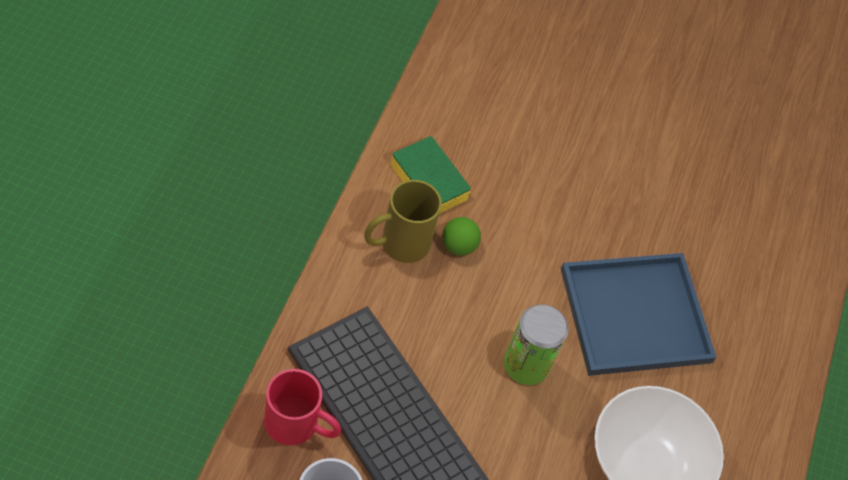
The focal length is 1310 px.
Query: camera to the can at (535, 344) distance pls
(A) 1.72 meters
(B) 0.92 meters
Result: (A)
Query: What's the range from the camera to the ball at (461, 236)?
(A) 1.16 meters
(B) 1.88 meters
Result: (B)
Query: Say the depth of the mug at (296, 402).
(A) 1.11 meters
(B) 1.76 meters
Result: (B)
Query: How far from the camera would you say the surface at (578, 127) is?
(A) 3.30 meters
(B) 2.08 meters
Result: (B)
